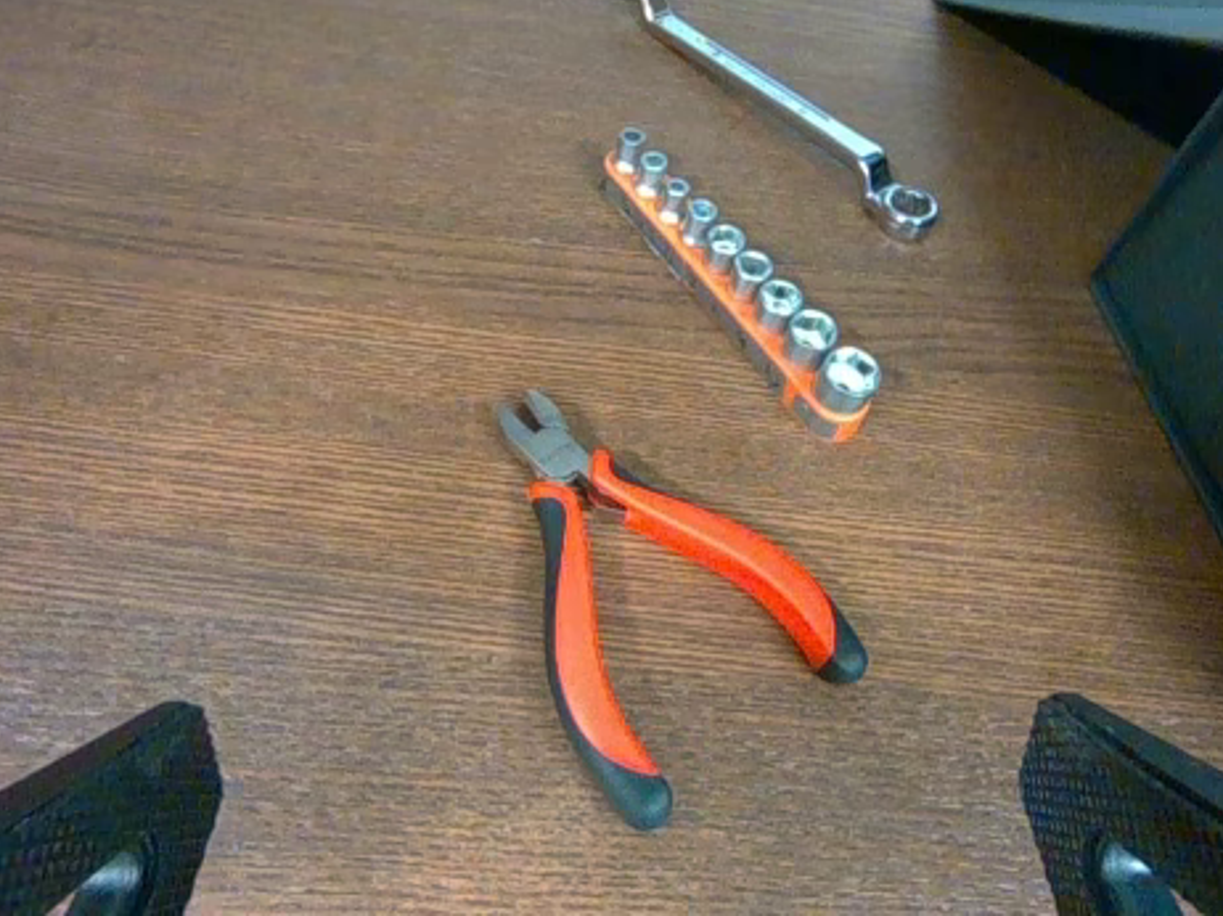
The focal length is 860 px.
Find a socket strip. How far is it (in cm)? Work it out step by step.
Pixel: (821, 374)
Edges: (710, 310), (763, 258)
Apparent size = sqrt((763 - 710)^2 + (310 - 258)^2) = 74 px
Physical size: about 2.1 cm
Depth = focal length * physical size / apparent size = 860 * 2.1 / 74 = 24.4 cm
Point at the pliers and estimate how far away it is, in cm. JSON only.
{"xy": [581, 480], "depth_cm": 21.6}
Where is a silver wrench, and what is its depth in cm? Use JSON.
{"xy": [898, 205], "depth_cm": 29.0}
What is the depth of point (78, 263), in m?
0.247
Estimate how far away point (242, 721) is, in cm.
18.6
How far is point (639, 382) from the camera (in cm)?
24.7
